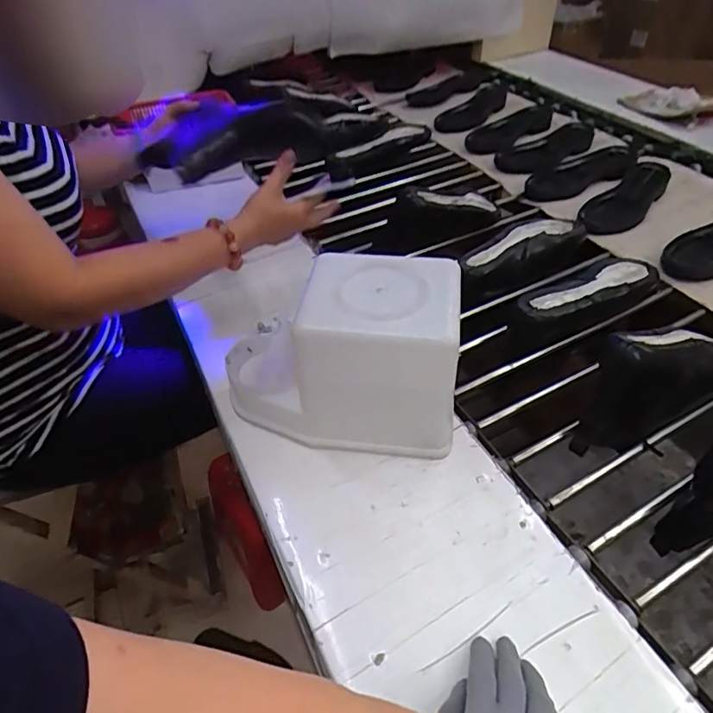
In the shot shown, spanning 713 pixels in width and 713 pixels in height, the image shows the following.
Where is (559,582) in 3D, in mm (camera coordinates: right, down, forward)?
(176, 195, 458)

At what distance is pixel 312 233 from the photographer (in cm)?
92.3

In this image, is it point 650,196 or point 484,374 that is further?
point 650,196

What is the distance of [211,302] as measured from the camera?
2.565ft

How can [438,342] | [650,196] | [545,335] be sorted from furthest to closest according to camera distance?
[650,196] → [545,335] → [438,342]

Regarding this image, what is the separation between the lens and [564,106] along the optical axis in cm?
141.5

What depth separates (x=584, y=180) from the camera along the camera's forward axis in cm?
107.7

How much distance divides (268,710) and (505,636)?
24.8 cm

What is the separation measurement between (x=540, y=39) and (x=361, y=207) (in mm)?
1118

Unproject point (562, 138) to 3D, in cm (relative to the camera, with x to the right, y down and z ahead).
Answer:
(46.1, -48.8, 118.6)

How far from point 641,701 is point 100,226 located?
1362 mm

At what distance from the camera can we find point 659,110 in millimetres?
1266

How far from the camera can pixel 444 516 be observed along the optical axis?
502mm

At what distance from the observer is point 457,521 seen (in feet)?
1.630

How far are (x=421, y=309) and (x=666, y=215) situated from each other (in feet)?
2.392

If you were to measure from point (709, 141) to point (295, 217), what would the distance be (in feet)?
3.484

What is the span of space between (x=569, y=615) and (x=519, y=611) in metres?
0.041

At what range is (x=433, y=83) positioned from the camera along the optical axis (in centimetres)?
165.0

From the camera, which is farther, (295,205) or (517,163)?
(517,163)

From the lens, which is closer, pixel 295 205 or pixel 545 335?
pixel 295 205

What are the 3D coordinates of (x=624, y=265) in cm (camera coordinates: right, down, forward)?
(38.6, -13.1, 76.3)

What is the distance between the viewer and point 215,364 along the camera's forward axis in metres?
0.671

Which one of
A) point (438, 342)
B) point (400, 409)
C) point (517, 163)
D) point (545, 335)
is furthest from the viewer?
point (517, 163)
